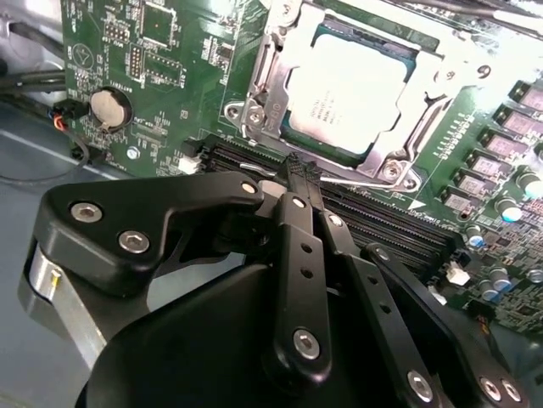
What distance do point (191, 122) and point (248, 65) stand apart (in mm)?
44

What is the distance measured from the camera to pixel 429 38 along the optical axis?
130 millimetres

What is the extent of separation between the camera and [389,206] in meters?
0.173

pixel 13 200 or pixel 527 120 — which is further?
pixel 13 200

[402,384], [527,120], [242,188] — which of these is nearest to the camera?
[402,384]

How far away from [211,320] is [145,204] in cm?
3.3

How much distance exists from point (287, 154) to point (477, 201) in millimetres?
95

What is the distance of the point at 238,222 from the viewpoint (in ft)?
0.353

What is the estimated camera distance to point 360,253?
0.388 ft

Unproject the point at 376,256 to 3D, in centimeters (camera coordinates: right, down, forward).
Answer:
(3.6, 1.8, 11.5)

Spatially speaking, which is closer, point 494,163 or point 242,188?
point 242,188

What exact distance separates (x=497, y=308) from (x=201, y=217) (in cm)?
18.6

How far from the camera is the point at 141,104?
0.180 meters

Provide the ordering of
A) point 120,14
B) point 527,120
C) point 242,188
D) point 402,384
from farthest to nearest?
point 120,14
point 527,120
point 242,188
point 402,384

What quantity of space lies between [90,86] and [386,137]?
15.7cm

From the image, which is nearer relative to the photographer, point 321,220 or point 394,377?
point 394,377

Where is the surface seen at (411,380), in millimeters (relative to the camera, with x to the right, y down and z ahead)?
(28, 35, 65)

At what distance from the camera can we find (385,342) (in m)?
0.071

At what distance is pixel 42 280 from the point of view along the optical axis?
0.236ft

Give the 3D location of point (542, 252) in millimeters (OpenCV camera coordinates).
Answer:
(136, 25, 166)

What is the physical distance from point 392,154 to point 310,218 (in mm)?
66

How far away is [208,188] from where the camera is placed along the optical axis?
0.101m

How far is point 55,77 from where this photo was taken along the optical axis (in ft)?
0.639
